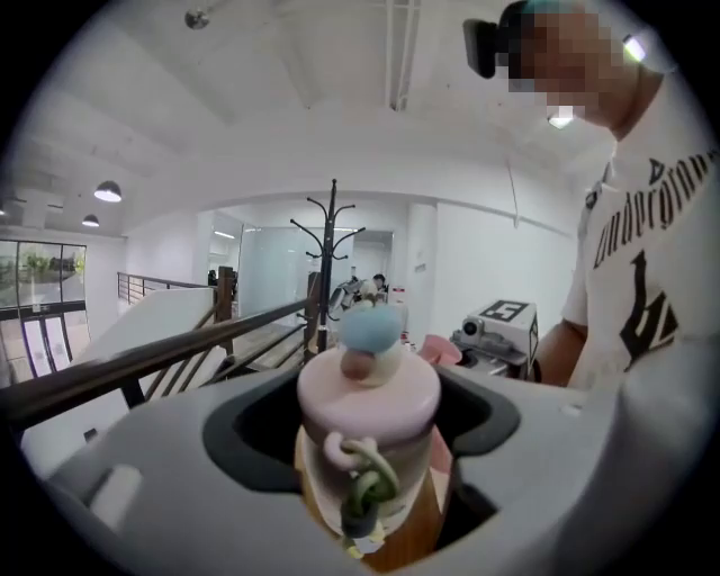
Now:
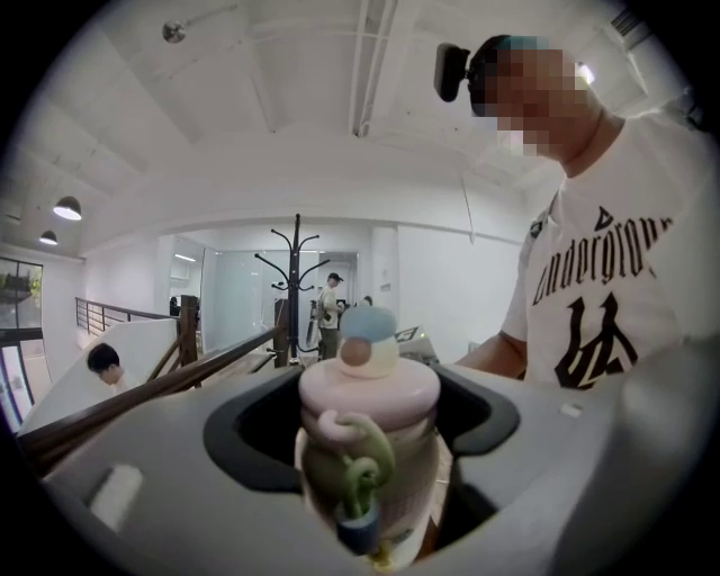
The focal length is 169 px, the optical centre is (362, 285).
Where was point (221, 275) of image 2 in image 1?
[258, 250]
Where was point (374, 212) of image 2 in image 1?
[412, 187]
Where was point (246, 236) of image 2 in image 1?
[283, 213]
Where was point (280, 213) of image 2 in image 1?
[316, 187]
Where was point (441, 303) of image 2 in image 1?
[478, 288]
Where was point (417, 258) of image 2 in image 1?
[457, 238]
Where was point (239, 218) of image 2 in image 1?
[275, 193]
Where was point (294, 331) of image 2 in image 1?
[325, 298]
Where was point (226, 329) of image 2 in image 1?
[262, 299]
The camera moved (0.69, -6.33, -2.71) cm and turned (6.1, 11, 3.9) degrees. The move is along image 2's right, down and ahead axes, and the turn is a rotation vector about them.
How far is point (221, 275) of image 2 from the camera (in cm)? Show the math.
Same point in image 1: (258, 250)
Lens distortion: too large to triangulate
Estimated depth ~ 338.5 cm
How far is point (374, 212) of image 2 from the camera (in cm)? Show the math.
Same point in image 1: (412, 187)
Lens distortion: too large to triangulate
Estimated depth ~ 182.2 cm
